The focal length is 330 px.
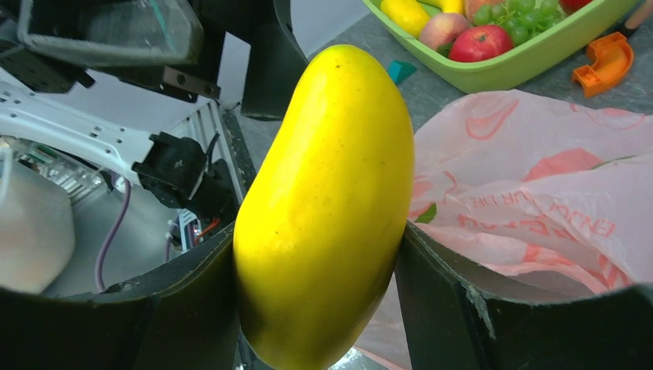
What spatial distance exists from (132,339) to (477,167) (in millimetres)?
298

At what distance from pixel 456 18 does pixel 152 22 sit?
43.0 cm

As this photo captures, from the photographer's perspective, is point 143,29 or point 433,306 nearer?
point 433,306

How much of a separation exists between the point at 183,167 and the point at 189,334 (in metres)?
0.40

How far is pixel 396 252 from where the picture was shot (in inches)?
4.73

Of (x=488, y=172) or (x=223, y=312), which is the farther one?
(x=488, y=172)

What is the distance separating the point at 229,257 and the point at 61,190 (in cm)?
88.9

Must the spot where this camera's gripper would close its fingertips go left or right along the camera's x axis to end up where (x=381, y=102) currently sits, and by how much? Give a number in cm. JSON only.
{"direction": "right", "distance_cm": 1.9}

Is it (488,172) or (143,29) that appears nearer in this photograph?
(143,29)

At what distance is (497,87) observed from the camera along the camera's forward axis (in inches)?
16.23

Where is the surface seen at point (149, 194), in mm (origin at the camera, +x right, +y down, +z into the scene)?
(-356, 17, 670)

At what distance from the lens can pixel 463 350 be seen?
7.1cm

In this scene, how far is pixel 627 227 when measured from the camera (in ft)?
0.52

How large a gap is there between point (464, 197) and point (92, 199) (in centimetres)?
81.9

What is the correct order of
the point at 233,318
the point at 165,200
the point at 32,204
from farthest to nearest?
the point at 32,204, the point at 165,200, the point at 233,318

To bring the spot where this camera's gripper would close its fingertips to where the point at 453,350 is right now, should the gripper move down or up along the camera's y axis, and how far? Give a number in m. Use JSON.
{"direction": "down", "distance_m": 0.021}

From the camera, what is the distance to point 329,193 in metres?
0.10

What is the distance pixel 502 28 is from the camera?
1.297ft

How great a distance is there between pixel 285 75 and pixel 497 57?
27.1 centimetres

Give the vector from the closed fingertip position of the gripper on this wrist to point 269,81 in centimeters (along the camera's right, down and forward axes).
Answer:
(-3.5, -8.5, 6.4)

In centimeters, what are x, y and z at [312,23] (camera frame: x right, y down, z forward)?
(-2.7, -35.3, 71.8)

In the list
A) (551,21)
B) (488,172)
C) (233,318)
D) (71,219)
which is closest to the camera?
(233,318)

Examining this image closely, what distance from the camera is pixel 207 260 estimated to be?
0.308ft

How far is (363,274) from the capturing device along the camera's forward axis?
106mm

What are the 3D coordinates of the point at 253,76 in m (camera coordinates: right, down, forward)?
(-0.047, -0.073, 0.222)

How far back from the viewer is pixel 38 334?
0.136 feet

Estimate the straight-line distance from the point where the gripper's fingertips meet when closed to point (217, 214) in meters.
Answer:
0.41
